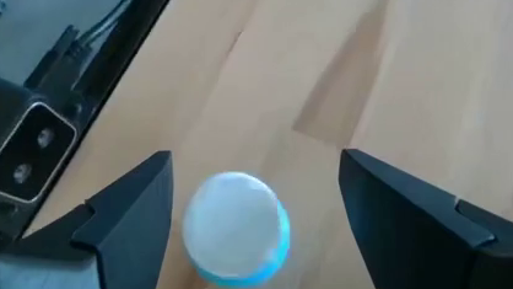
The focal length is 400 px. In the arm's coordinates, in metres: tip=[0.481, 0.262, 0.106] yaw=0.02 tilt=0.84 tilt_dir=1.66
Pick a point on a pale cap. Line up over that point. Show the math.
Pale cap: at (237, 226)
Where the gripper would land: (264, 225)
Error right in the picture ≈ -0.008 m
Error up in the picture ≈ -0.016 m
Picture right, in the arm's axes = (cos(yaw), sin(yaw)) = (cos(0.02), sin(0.02)) = (1.000, 0.020)
Picture up, in the arm's axes = (-sin(yaw), cos(yaw)) = (-0.020, 1.000)
Move = error right × picture right + error up × picture up = -0.008 × (1.000, 0.020) + (-0.016) × (-0.020, 1.000) = (-0.008, -0.016) m
Goal = tip + move = (0.481, 0.262) + (-0.008, -0.016) = (0.473, 0.246) m
Distance to move = √((-0.008)² + (-0.016)²) = 0.018 m
Lined up already (within 0.02 m)? 0.018 < 0.02, so yes
